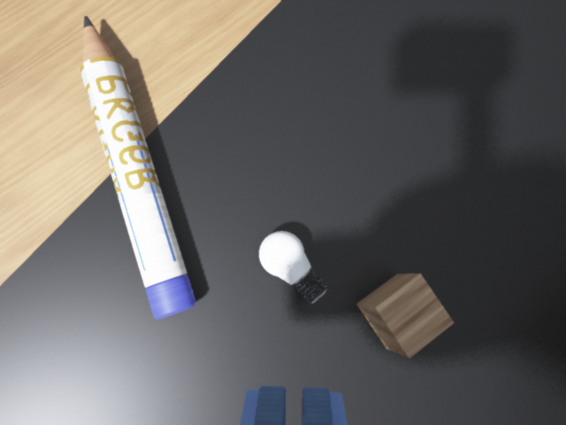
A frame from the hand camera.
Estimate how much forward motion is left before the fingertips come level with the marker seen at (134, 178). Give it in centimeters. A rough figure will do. 7
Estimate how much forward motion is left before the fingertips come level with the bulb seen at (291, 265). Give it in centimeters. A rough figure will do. 7
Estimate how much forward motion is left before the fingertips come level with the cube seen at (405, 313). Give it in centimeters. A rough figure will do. 6
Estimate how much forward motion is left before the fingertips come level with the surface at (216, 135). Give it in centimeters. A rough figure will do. 10
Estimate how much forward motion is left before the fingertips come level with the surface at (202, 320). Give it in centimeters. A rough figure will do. 7
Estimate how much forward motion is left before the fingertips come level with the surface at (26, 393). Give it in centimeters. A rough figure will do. 5
